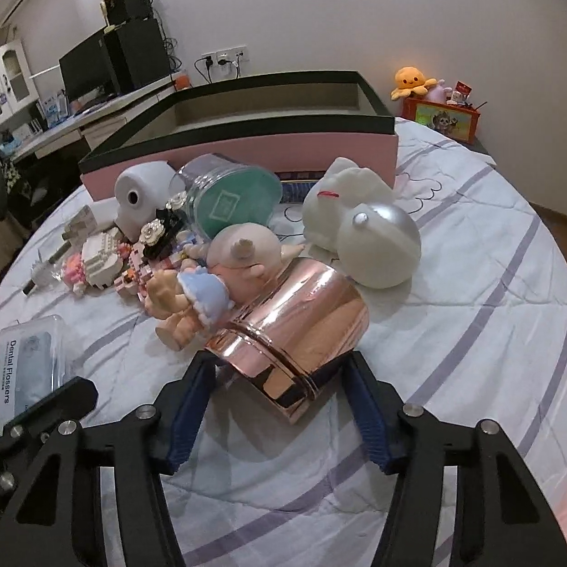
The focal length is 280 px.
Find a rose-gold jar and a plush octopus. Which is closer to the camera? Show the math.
Rose-gold jar: at (309, 317), depth: about 9.7 cm
Plush octopus: at (410, 80), depth: about 81.0 cm
Compare the depths: 9.7 < 81.0
Answer: rose-gold jar
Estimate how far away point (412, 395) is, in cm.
10.4
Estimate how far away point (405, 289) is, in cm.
13.8
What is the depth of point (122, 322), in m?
0.15
